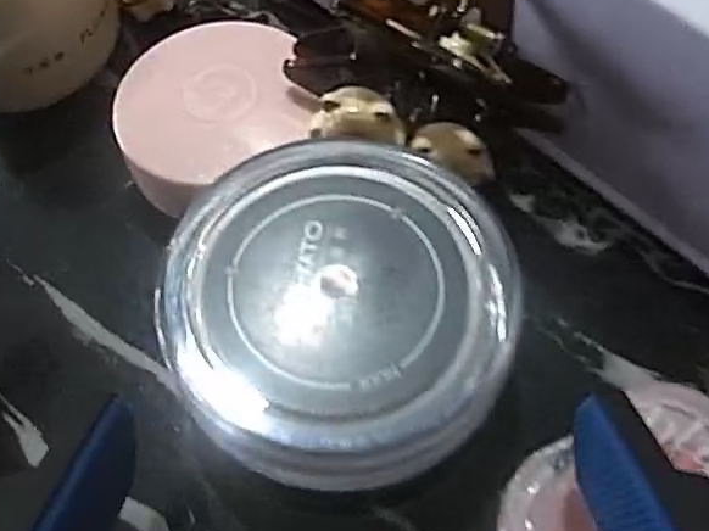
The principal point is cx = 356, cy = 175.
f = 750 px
1. With the camera at the origin and axes x right, y down, z forward, what are the coordinates of the round jar in meters?
[-0.002, 0.021, 0.128]
